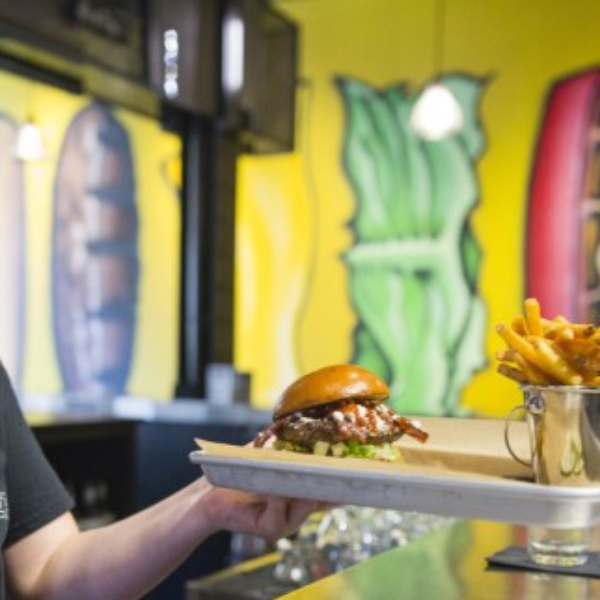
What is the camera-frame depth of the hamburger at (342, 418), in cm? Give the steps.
Edges: (266, 427), (428, 437)
Actual size across the view ≈ 22.7 cm
Size in the image = sqrt((428 - 266)^2 + (437 - 427)^2) = 162 px
Focal length ≈ 1030 px
Distance = focal length * actual size / size in the image = 1030 * 22.7 / 162 = 144.3 cm
